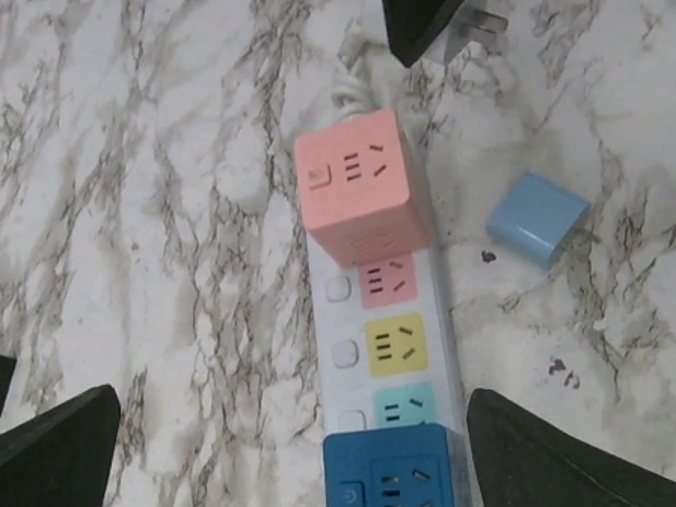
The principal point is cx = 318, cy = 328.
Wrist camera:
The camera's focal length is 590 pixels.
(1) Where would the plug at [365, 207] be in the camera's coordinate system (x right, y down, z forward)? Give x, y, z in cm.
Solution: (2.4, -6.2, 30.4)
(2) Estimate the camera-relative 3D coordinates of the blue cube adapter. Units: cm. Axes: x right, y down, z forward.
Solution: (12.6, -6.6, 33.5)
